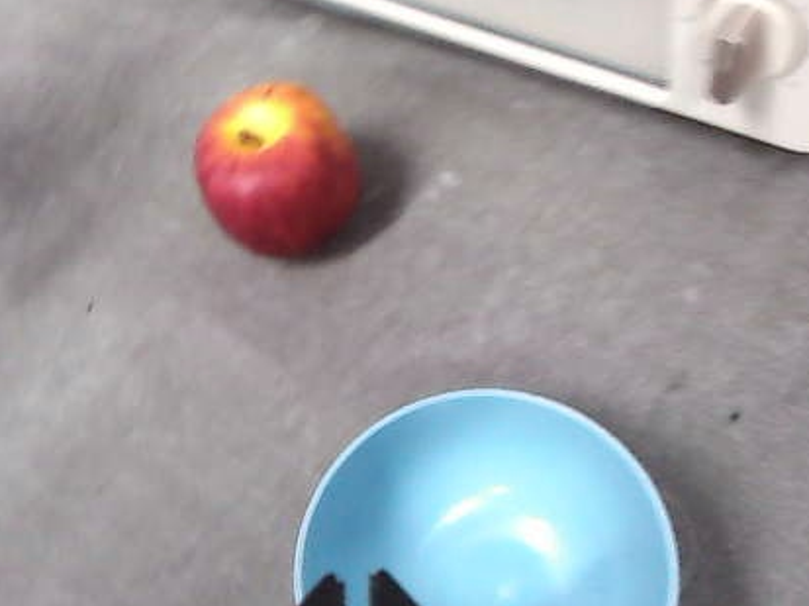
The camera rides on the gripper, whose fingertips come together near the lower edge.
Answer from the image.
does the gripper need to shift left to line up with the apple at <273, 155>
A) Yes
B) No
A)
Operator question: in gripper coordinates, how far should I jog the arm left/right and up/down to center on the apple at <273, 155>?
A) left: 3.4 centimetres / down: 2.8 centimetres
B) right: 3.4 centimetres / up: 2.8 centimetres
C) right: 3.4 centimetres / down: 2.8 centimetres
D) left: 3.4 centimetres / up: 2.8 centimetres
D)
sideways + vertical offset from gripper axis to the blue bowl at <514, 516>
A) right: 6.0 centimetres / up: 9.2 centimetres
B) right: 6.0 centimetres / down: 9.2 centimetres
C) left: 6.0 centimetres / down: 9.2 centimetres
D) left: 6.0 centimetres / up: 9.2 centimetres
B)
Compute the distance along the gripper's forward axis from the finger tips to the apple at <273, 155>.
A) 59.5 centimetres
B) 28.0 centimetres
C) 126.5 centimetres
B)
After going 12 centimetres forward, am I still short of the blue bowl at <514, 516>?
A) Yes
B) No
A)
